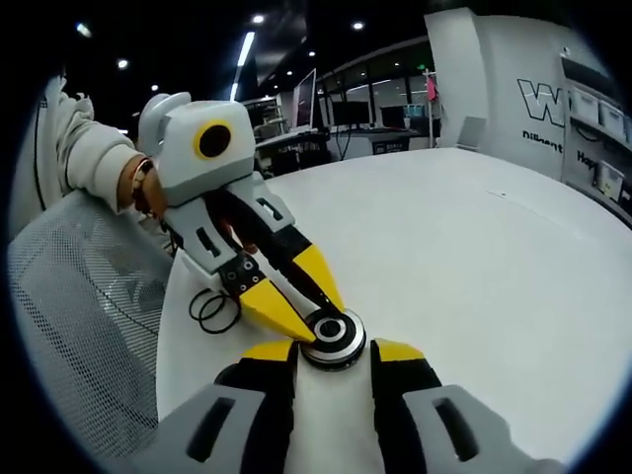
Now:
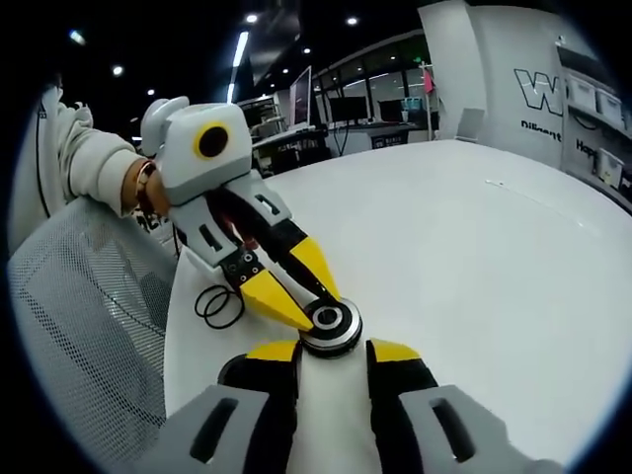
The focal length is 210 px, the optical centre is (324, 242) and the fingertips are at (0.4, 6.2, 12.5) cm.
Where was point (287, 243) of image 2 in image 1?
[290, 251]
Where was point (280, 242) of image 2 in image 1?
[283, 249]
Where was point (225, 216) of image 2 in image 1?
[224, 220]
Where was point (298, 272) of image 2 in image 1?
[301, 281]
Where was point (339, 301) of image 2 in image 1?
[343, 313]
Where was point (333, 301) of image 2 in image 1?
[336, 313]
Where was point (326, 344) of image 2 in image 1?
[328, 357]
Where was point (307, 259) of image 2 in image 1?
[311, 268]
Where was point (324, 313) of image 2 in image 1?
[326, 325]
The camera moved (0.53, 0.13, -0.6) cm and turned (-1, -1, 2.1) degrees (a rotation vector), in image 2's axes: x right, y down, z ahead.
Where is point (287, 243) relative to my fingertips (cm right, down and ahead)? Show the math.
Match in image 1: (290, 251)
Lens distortion: small
With the camera's turn undone = (290, 251) rotated by (1, 1, -2.1) degrees = (294, 248)
Shift in x = 294 - 287 = 7 px, too small to triangulate
Estimated depth ≈ 14.3 cm
Right of the camera = (x - centre x) · depth / focal length = (287 - 324) · 14.3 / 210 = -2.5 cm
Down from the camera = (y - centre y) · depth / focal length = (243 - 242) · 14.3 / 210 = 0.1 cm
From the fingertips = (right, down, depth) - fingertips = (-2.5, 0.1, 14.3) - (0.4, 6.2, 12.5) = (-2.9, -6.1, 1.8) cm
Would closing now pinch that exact spot? no
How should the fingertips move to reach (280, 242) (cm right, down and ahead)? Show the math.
Match in image 1: (283, 249)
Lens distortion: small
With the camera's turn undone = (283, 249) rotated by (1, 1, -2.1) degrees = (287, 247)
Shift in x = 287 - 280 = 7 px, too small to triangulate
Estimated depth ≈ 14.3 cm
Right of the camera = (x - centre x) · depth / focal length = (280 - 324) · 14.3 / 210 = -3.0 cm
Down from the camera = (y - centre y) · depth / focal length = (242 - 242) · 14.3 / 210 = 0.0 cm
From the fingertips = (right, down, depth) - fingertips = (-3.0, 0.0, 14.3) - (0.4, 6.2, 12.5) = (-3.4, -6.2, 1.8) cm
Would closing now pinch that exact spot? no
